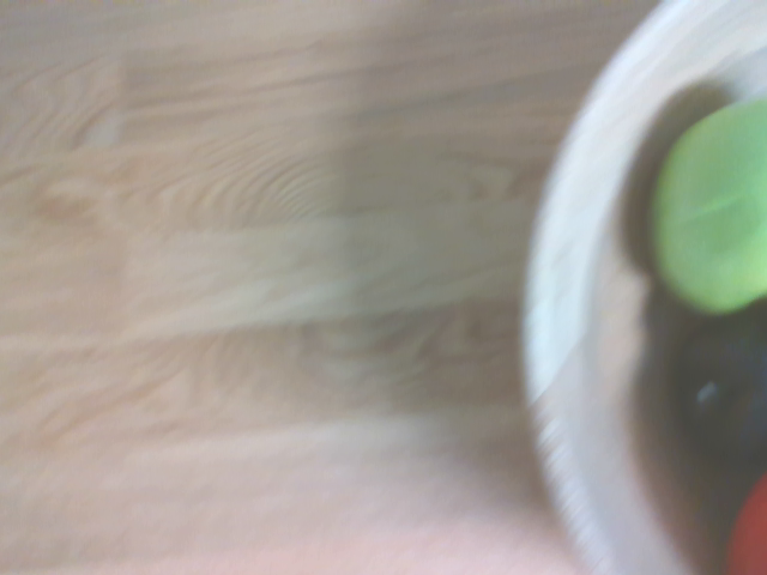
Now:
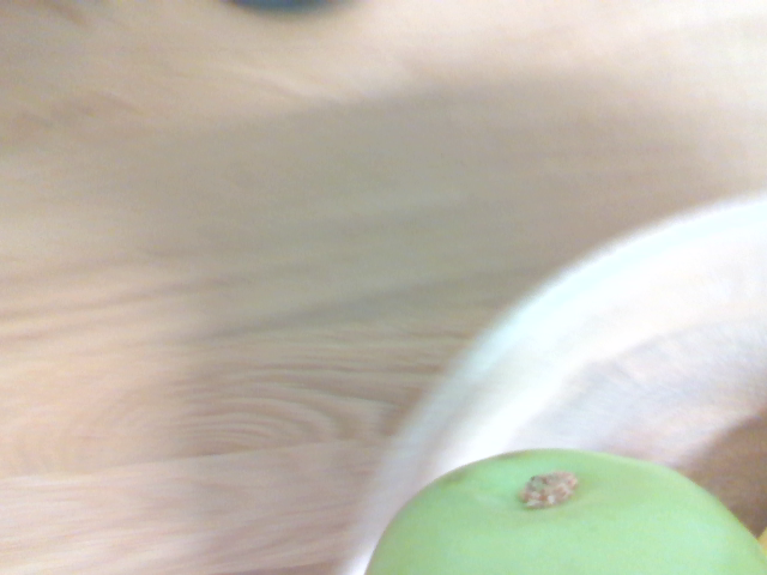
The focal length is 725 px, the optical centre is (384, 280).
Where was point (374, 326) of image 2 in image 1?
[505, 106]
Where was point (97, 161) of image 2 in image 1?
out of view
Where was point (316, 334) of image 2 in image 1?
[455, 113]
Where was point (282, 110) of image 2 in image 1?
out of view
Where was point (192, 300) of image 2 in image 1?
[345, 84]
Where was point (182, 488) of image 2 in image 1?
[339, 241]
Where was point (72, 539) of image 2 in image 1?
[241, 285]
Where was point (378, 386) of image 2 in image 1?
[509, 155]
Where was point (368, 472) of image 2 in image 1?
[502, 226]
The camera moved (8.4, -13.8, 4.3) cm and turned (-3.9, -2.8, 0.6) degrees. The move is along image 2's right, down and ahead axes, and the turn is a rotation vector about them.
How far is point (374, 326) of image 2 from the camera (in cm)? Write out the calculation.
Same point in image 1: (505, 106)
Lens distortion: small
With the camera's turn undone = (505, 106) rotated by (3.9, 2.8, -0.6) degrees = (542, 49)
Disparity in y = 49 − 326 = -277 px
Pixels from centre = 49 − 280 = -231 px
Depth = (focal length × move down − pixels from centre × move ahead) / disparity = (725 × (-13.8) − (-231) × 4.3) / (-277) = (-10005 − (-993.3)) / (-277) = -9011.7 / (-277) = 32.5 cm
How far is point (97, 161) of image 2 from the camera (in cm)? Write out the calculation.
Same point in image 1: out of view, so can't triangulate
Depth by eye ≈ 33.7 cm
